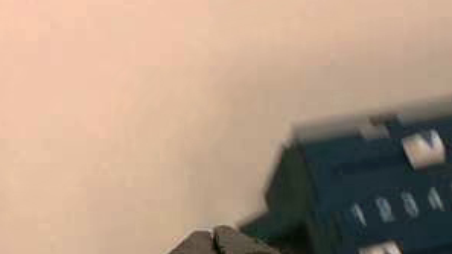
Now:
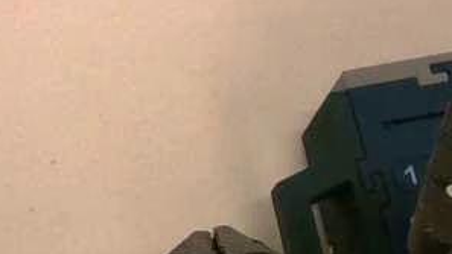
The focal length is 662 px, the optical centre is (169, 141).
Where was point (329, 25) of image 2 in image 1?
[283, 91]
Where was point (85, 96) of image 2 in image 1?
[60, 159]
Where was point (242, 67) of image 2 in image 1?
[205, 130]
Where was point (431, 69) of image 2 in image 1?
[371, 121]
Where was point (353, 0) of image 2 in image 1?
[304, 69]
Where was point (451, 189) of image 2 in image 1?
moved
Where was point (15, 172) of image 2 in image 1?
out of view
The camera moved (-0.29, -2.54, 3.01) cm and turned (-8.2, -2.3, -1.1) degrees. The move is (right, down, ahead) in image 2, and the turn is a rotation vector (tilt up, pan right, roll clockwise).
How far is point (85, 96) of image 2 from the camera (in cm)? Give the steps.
Match in image 1: (60, 159)
Lens distortion: small
Without the rotation = (60, 159) rotated by (8.2, 2.3, 1.1) degrees = (87, 62)
Parallax in y = 62 - 96 = -34 px
Pixels from centre = 62 - 141 = -79 px
Depth = (focal length · move down - pixels from centre · move ahead) / parallax = (662 · (-2.54) - (-79) · 3.01) / (-34) = (-1681.48 - (-237.79)) / (-34) = -1443.69 / (-34) = 42.5 cm
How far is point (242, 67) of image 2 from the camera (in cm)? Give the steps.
Match in image 1: (205, 130)
Lens distortion: small
Without the rotation = (205, 130) rotated by (8.2, 2.3, 1.1) degrees = (234, 35)
Parallax in y = 35 - 67 = -32 px
Pixels from centre = 35 - 141 = -106 px
Depth = (focal length · move down - pixels from centre · move ahead) / parallax = (662 · (-2.54) - (-106) · 3.01) / (-32) = (-1681.48 - (-319.06)) / (-32) = -1362.42 / (-32) = 42.6 cm
